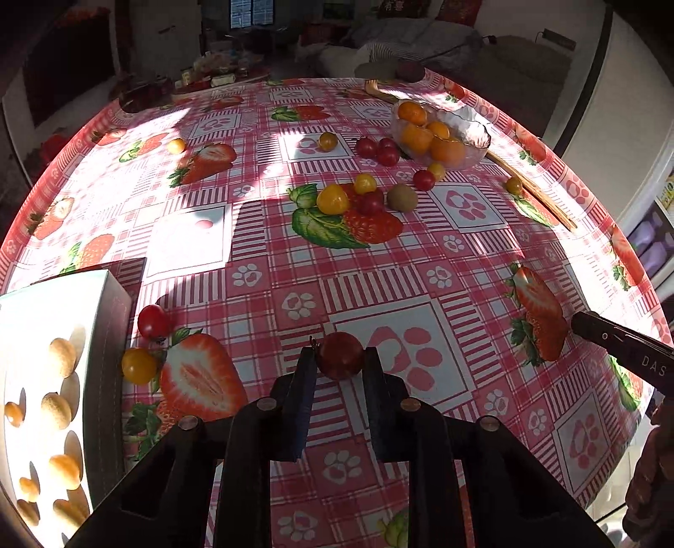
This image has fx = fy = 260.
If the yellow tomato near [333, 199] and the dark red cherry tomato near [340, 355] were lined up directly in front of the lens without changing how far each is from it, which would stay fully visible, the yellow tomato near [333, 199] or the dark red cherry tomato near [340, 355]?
the dark red cherry tomato
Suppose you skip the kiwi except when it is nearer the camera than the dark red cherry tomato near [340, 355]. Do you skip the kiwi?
yes
